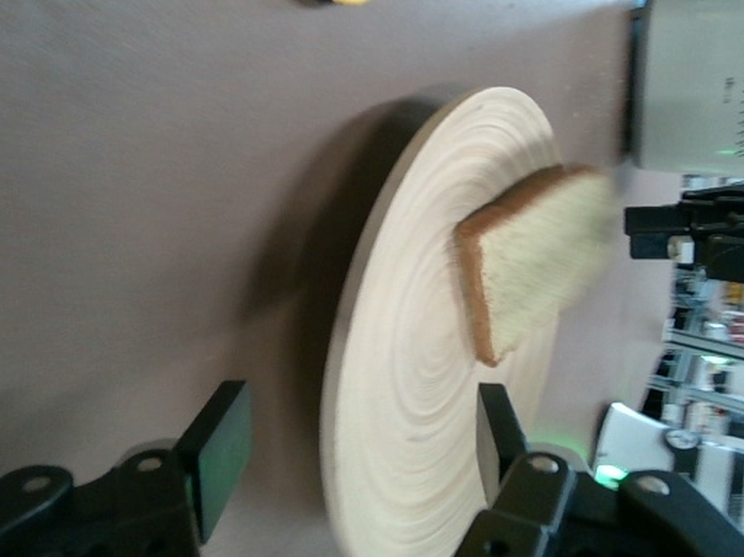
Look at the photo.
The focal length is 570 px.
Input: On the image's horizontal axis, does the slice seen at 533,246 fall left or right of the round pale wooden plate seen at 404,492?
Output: right
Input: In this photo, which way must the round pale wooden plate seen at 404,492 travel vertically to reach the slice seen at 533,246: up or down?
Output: up
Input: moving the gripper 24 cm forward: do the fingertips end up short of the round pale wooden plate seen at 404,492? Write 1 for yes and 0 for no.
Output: 0
